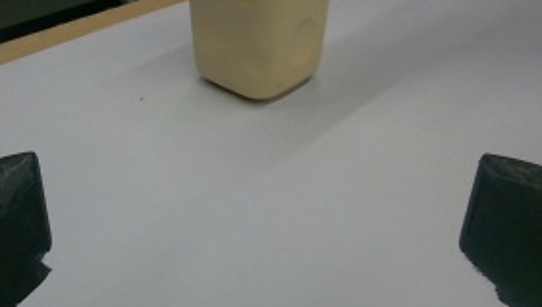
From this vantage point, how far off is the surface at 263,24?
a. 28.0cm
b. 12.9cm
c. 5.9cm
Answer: a
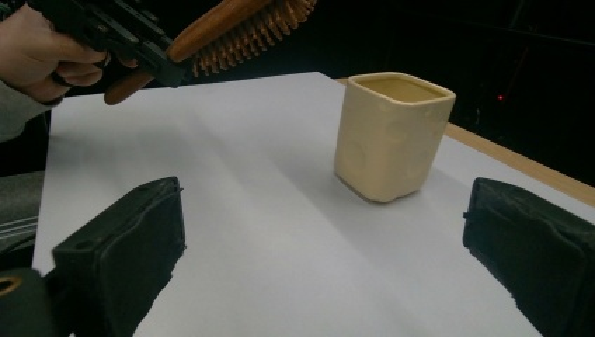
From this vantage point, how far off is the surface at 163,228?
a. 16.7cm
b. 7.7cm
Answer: b
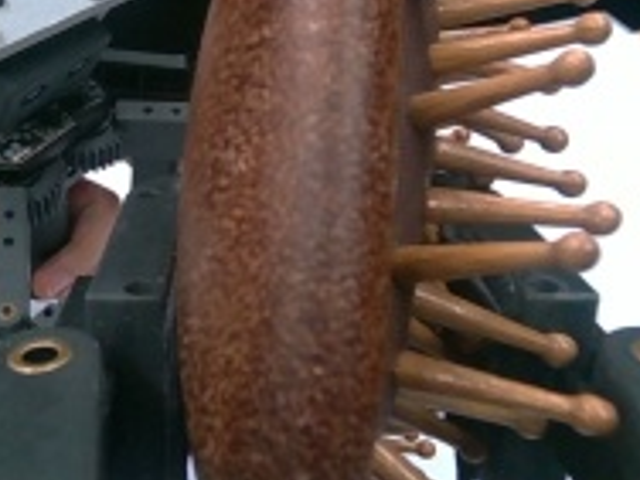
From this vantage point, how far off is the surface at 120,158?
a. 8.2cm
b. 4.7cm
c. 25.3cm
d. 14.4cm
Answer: c
